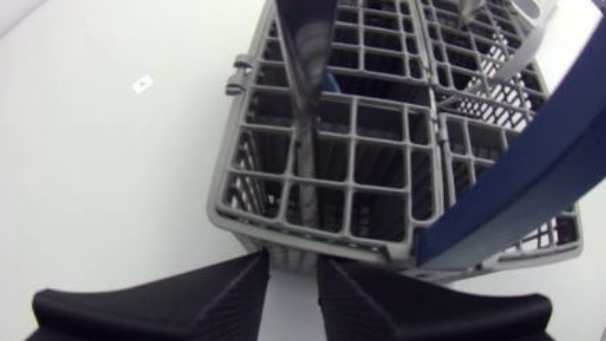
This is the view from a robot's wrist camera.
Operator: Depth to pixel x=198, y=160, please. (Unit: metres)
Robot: Around 0.230m
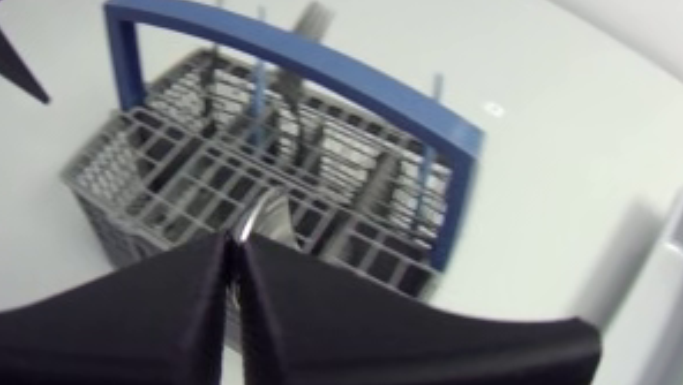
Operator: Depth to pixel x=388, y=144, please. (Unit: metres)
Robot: Around 0.333m
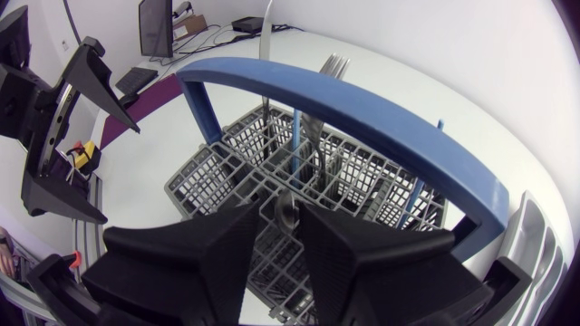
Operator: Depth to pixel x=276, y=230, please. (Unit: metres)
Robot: Around 0.135m
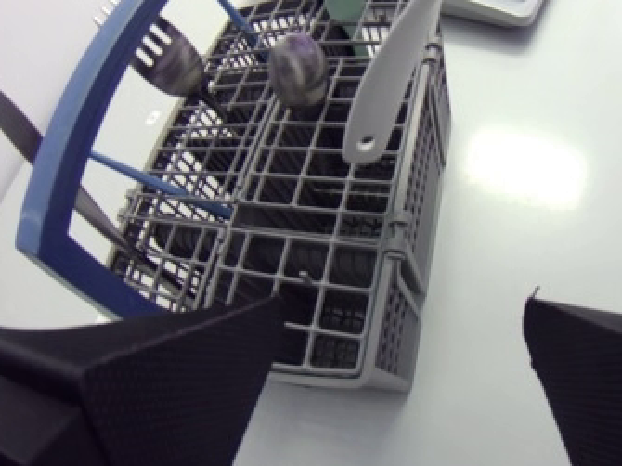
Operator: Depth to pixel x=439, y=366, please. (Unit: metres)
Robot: Around 0.240m
